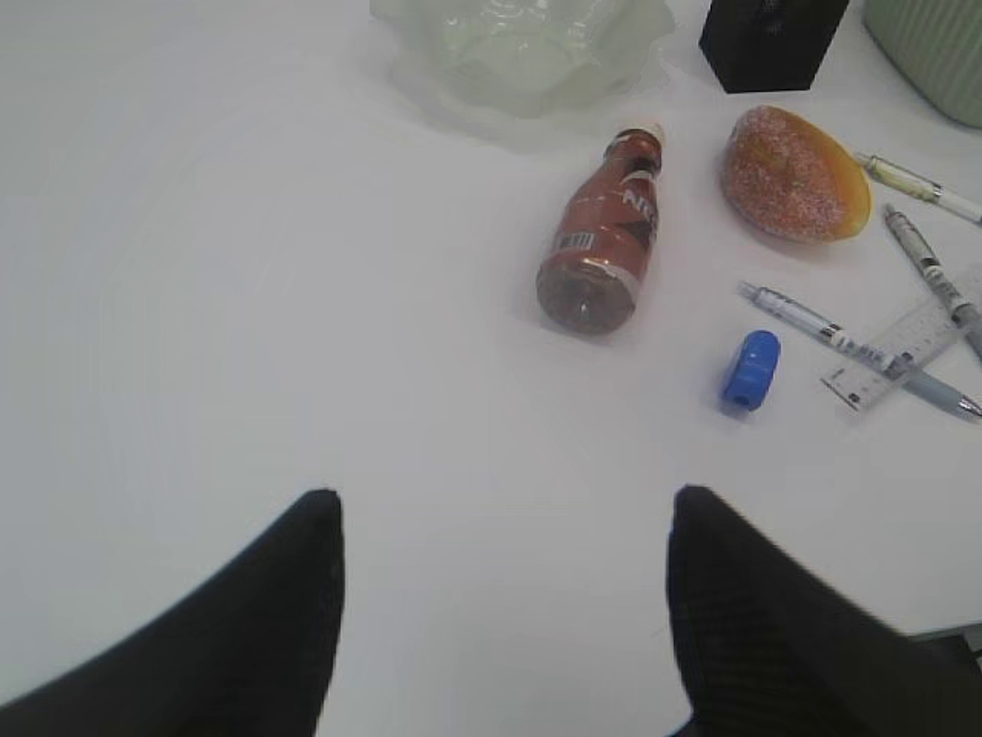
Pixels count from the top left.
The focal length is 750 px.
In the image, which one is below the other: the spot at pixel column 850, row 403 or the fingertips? the fingertips
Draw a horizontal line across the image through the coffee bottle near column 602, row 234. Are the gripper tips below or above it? below
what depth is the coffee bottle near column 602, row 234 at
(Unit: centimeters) approx. 40.9 cm
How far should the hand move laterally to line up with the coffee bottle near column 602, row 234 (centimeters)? 5.5 cm to the right
